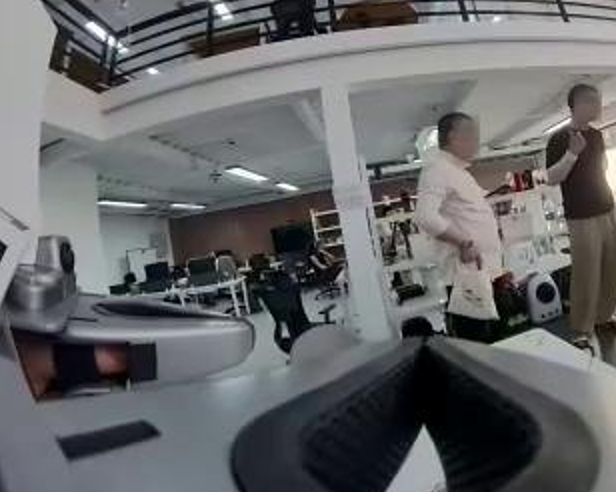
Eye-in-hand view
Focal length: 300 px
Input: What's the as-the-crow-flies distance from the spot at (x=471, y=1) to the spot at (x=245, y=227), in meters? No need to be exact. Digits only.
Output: 6.17
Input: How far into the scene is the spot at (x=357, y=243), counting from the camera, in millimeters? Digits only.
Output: 2490
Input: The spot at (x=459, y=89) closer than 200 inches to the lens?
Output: yes
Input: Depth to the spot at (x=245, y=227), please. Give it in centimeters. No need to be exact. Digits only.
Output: 716
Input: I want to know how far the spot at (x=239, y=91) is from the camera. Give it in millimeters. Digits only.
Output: 2619
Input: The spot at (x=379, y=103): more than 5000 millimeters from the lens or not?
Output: no
